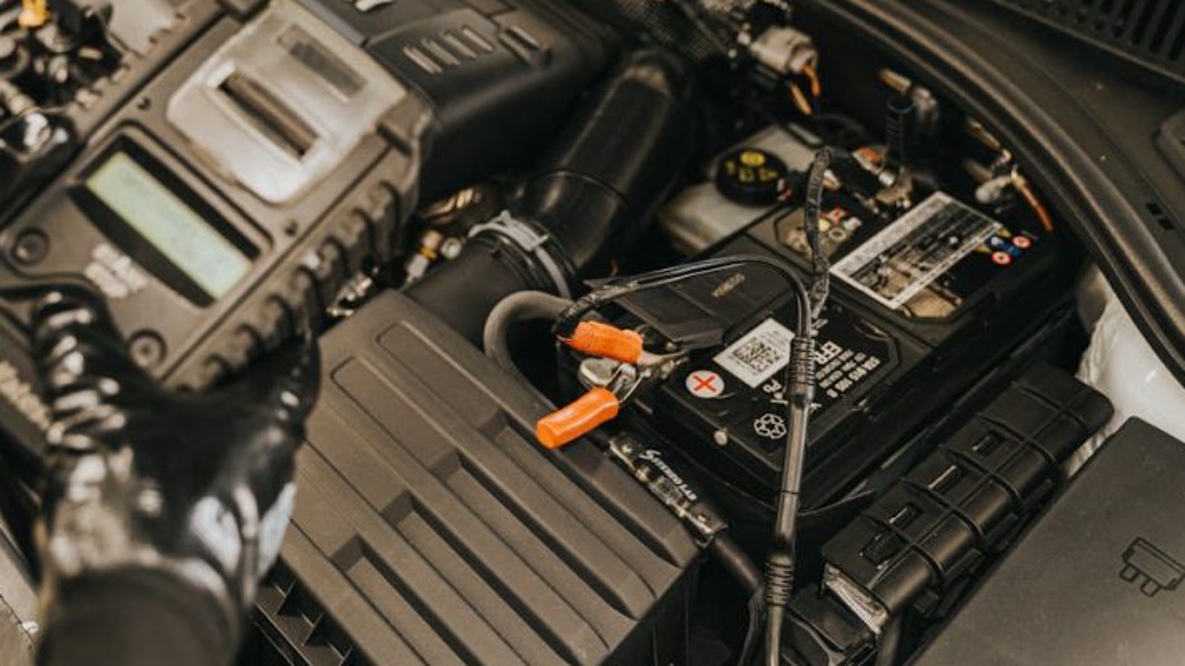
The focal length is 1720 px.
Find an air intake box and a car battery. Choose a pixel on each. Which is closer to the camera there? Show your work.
Air intake box: at (468, 581), depth ≈ 92.0 cm
Car battery: at (872, 338), depth ≈ 102.1 cm
Compare the depths: 92.0 < 102.1
Answer: air intake box
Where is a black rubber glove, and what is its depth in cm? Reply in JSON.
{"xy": [157, 509], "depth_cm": 76.1}
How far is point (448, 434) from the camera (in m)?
0.971
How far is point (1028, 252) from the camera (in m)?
1.076
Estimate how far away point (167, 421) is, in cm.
80.9
